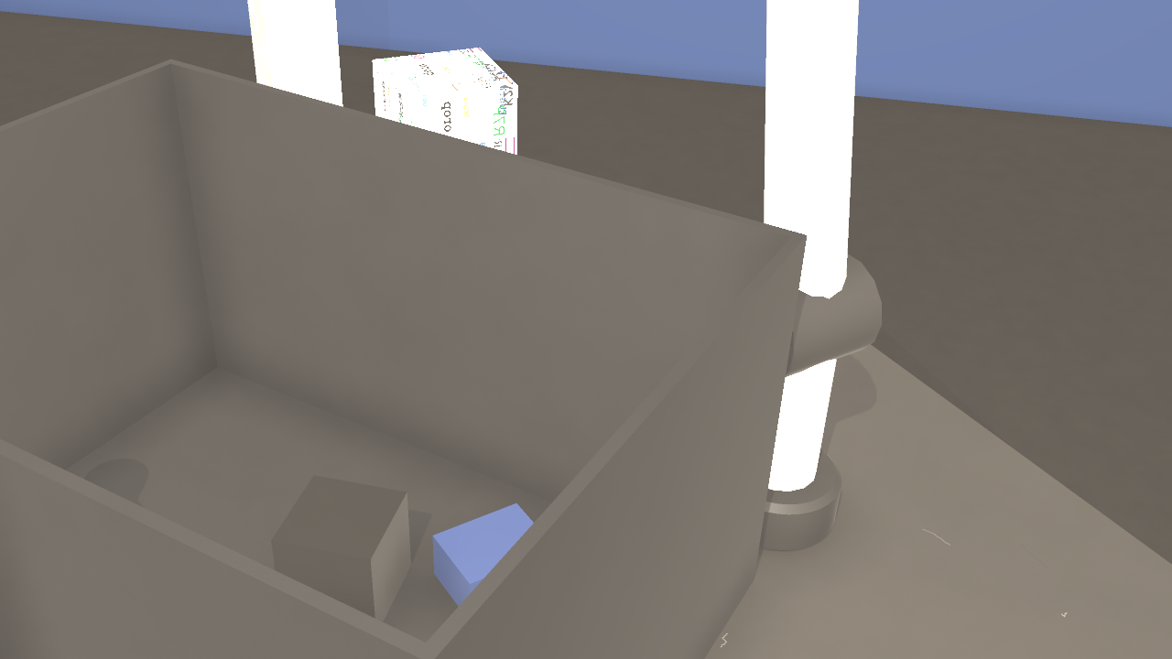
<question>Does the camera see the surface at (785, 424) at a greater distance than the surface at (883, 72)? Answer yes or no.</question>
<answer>no</answer>
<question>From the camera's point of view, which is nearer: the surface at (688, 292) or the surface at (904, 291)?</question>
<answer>the surface at (688, 292)</answer>
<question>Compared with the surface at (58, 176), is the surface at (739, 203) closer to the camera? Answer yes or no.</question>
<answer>no</answer>
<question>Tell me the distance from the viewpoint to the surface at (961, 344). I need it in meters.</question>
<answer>around 2.44m</answer>
